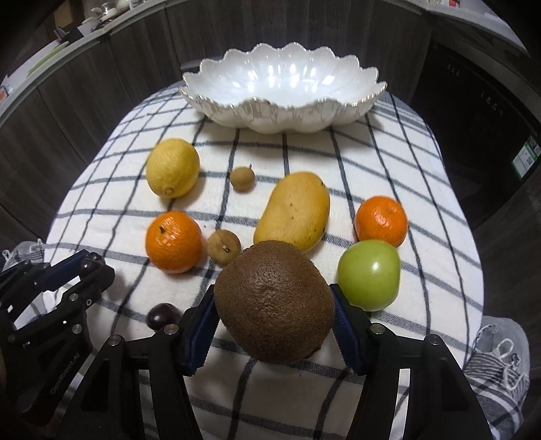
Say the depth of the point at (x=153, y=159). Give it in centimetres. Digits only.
15.9

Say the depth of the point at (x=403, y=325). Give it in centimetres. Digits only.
13.1

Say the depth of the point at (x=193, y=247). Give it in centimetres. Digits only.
14.3

